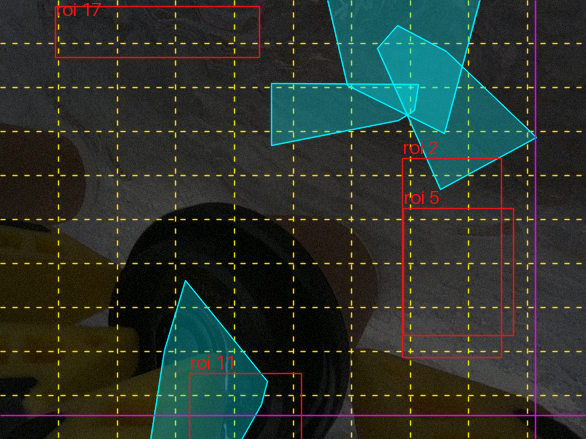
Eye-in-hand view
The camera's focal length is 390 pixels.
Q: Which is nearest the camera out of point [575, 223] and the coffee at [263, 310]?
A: The coffee at [263, 310].
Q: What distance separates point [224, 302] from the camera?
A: 10.5 cm.
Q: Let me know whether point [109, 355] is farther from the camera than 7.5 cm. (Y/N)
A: Y.
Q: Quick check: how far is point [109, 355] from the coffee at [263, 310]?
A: 5.0 cm.
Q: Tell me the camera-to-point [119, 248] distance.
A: 28.2 cm.
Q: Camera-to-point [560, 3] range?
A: 15.2 cm.
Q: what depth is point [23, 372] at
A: 9.5 cm.
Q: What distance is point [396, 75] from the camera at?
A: 18.2 cm.
